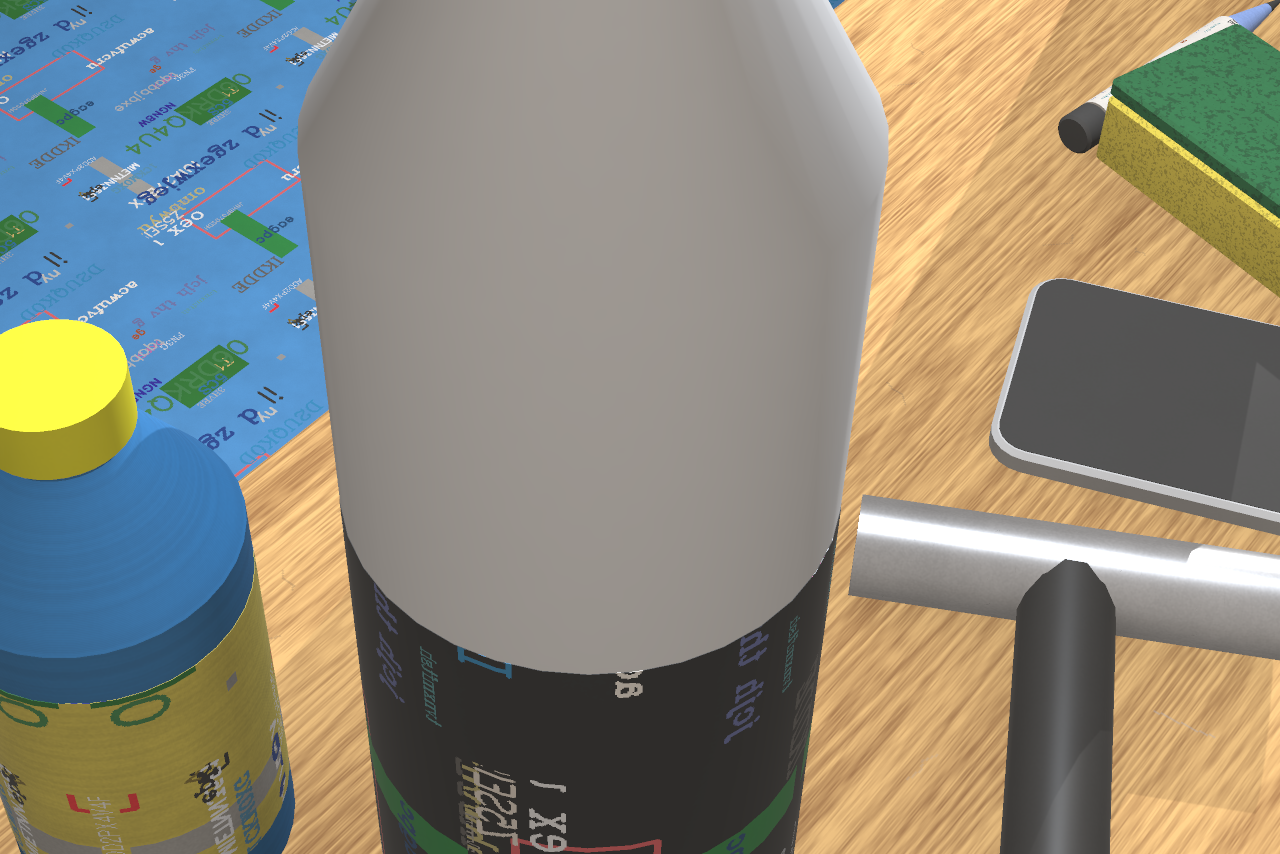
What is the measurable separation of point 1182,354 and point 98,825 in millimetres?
332

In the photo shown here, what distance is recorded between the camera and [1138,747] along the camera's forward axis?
0.520m

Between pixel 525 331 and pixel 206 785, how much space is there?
0.201 metres

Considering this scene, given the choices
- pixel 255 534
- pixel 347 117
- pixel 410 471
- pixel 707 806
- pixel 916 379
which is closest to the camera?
pixel 347 117

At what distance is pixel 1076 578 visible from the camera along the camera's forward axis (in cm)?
52.4

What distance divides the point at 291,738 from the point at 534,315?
261 mm

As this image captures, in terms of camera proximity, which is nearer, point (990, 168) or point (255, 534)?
point (255, 534)

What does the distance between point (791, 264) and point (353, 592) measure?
0.393 ft

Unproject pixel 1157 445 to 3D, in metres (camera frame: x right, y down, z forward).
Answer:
(0.143, 0.005, 0.580)

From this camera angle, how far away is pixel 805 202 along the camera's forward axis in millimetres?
290

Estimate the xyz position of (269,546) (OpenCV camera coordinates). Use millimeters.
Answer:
(-99, 32, 559)

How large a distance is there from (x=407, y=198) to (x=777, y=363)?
0.190ft

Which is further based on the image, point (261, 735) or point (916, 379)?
point (916, 379)

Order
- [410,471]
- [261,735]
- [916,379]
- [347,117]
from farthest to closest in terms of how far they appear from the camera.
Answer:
[916,379] > [261,735] > [410,471] > [347,117]

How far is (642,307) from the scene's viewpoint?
283 millimetres

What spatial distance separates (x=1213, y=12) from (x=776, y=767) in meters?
0.444

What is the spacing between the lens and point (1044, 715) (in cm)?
49.6

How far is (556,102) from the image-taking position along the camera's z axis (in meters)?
0.274

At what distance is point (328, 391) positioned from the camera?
33.8cm

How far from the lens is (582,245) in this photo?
28.0 centimetres

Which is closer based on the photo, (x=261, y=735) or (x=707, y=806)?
(x=707, y=806)

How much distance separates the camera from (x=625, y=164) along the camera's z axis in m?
0.277

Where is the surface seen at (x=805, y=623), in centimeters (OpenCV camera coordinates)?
(2.9, 3.4, 36.3)
